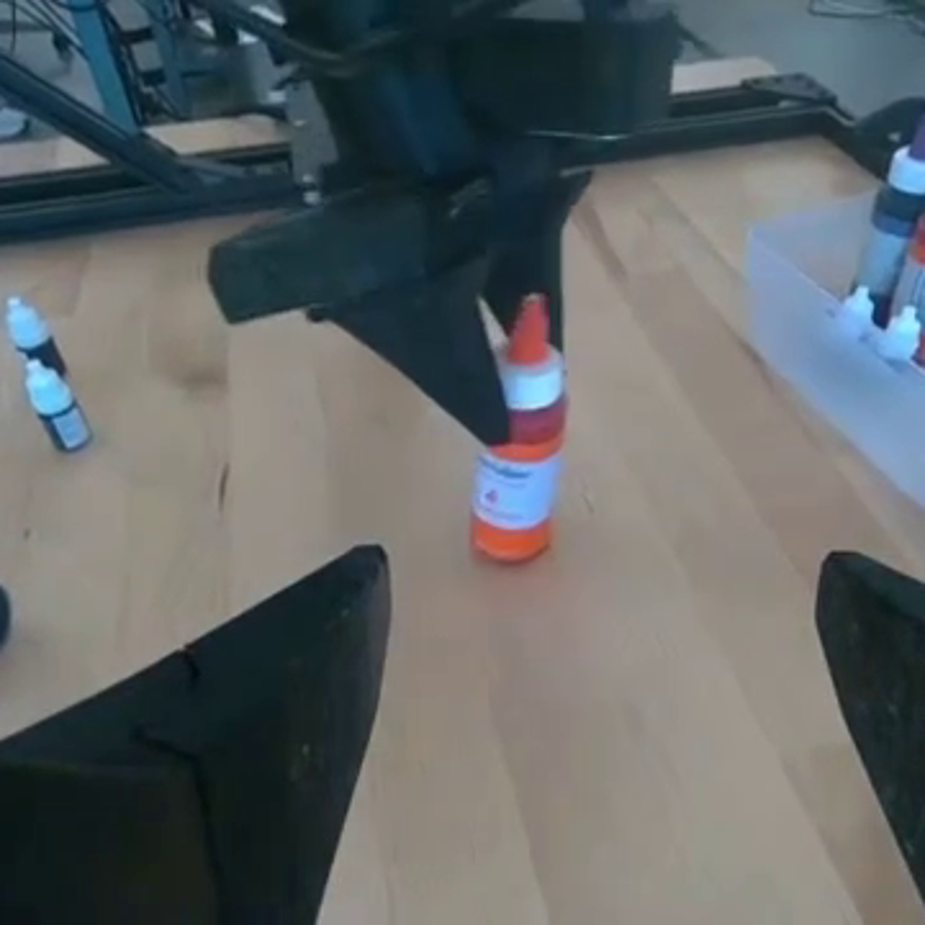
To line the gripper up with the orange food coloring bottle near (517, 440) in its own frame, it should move 1.5 cm left and 5.3 cm down.
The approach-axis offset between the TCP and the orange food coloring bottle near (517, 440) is 21.1 cm.
